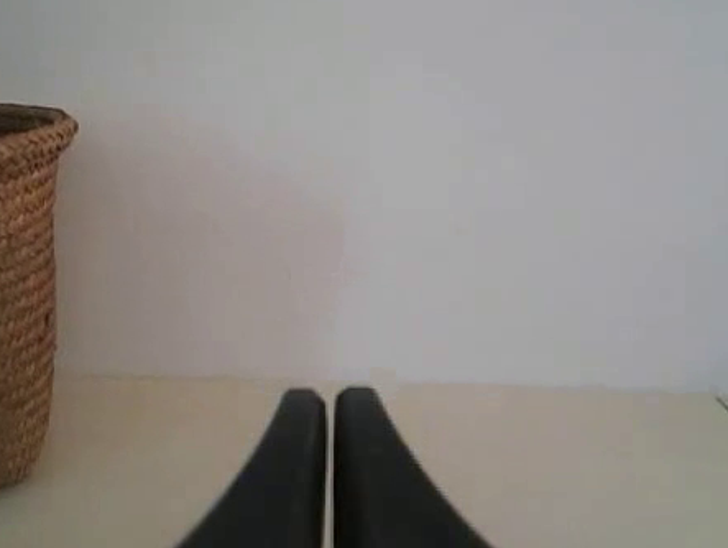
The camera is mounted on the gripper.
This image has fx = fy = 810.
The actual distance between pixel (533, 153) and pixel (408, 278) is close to 0.144 m.
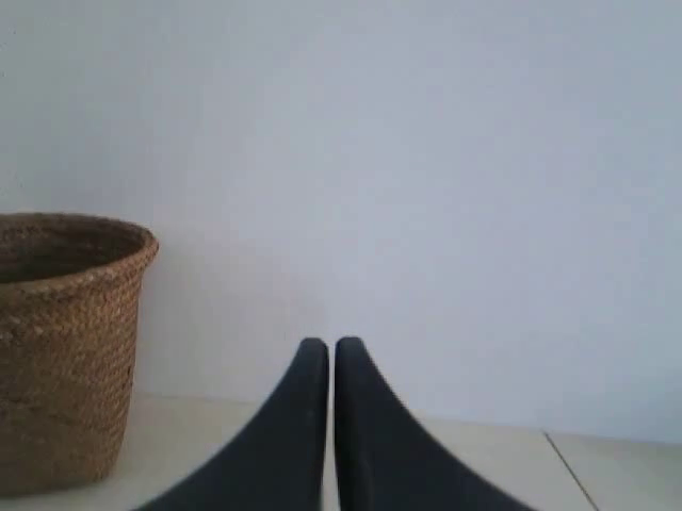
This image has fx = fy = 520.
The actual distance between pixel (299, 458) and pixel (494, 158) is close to 0.604 m.
